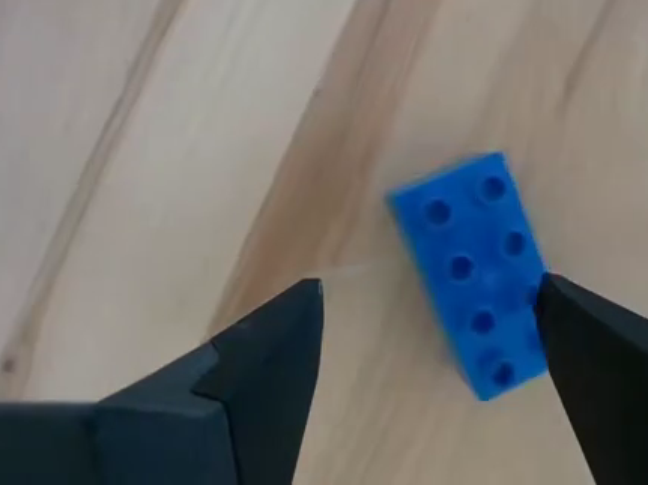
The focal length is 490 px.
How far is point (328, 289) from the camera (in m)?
0.151
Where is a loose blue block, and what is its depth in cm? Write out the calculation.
Position in the image: (478, 271)
Opposite edges: (442, 169), (531, 378)
Apparent size = √((531 − 442)² + (378 − 169)²) = 227 px
True size ≈ 6.5 cm
Depth = focal length × true size ÷ apparent size = 490 × 6.5 ÷ 227 = 14.0 cm
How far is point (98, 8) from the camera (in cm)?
13.1
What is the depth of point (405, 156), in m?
0.152
